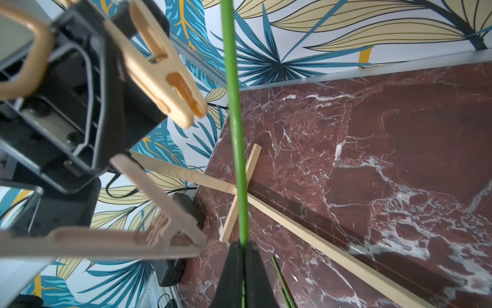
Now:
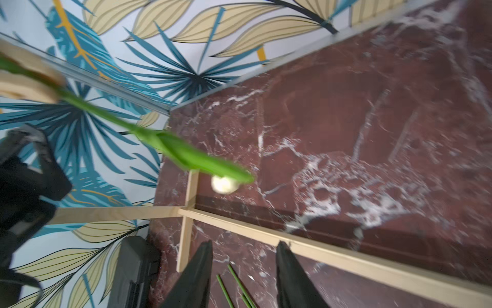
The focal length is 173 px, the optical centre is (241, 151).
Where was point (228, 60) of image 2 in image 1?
[322, 55]
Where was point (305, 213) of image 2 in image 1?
[379, 244]
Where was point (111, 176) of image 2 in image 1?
[177, 138]
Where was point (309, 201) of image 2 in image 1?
[388, 234]
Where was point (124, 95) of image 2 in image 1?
[203, 67]
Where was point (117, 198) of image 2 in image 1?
[177, 158]
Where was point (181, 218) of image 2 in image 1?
[232, 195]
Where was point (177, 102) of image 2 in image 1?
[247, 84]
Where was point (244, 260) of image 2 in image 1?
[290, 259]
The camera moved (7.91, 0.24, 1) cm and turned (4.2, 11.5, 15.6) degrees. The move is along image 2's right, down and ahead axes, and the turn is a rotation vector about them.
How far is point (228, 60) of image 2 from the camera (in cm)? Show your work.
Same point in image 1: (322, 55)
Lens distortion: small, but non-square pixels can throw off triangulation
Estimated depth: about 44.2 cm
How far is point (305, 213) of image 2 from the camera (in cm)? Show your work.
Same point in image 1: (379, 244)
Lens distortion: small, but non-square pixels can throw off triangulation
Estimated depth: about 28.5 cm
